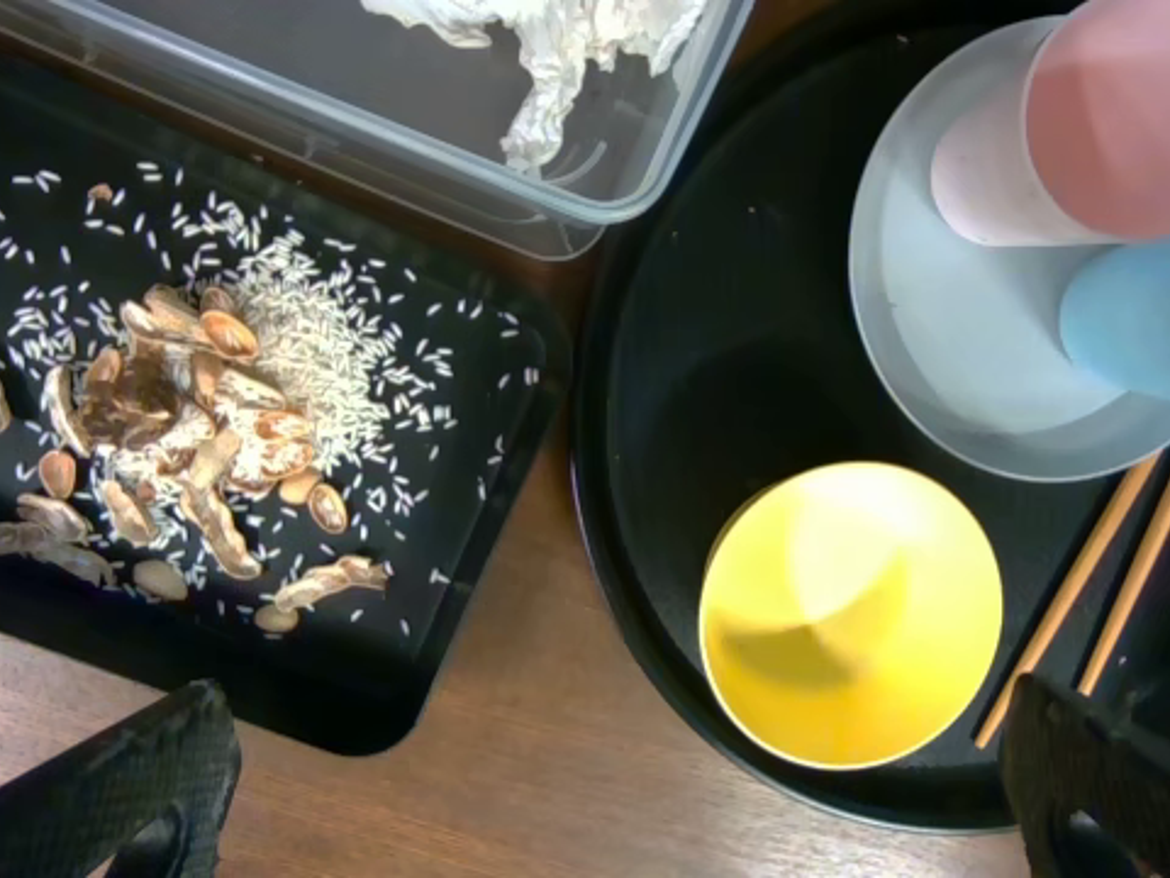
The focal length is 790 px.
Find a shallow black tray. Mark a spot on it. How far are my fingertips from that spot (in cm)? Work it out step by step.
Where the fingertips would meet: pixel (619, 721), depth: about 9.5 cm
Shallow black tray: pixel (327, 684), depth: about 32.4 cm
Ahead = object depth - fingertip depth = 32.4 - 9.5 = 22.9 cm
Right of the fingertips: about -12.2 cm
Down from the fingertips: about 6.6 cm
Straight-line distance = sqrt(ahead^2 + right^2 + down^2) = sqrt(22.9^2 + (-12.2)^2 + 6.6^2) = 26.8 cm
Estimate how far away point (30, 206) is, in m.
0.29
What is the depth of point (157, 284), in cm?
30.0
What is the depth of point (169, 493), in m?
0.31
